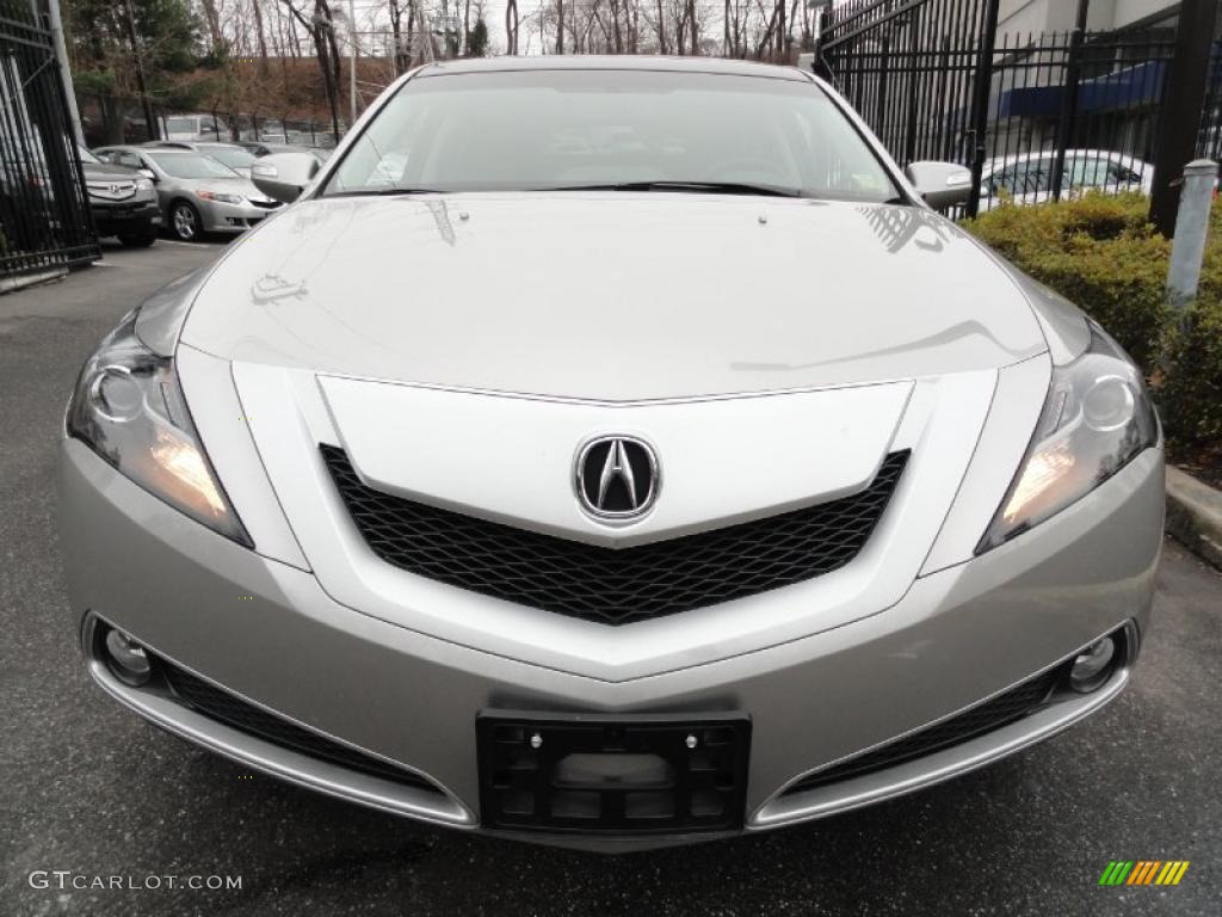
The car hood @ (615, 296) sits 2.12 meters from the camera.
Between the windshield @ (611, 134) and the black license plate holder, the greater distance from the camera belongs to the windshield.
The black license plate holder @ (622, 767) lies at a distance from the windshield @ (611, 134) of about 1.76 meters.
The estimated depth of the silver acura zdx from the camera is 1.78 meters.
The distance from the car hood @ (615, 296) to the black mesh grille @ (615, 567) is 0.51 meters.
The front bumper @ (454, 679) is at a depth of 1.77 meters.
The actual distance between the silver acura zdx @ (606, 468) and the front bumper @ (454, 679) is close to 0.35 meters.
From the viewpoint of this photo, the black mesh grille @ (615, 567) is 1.80 meters away.
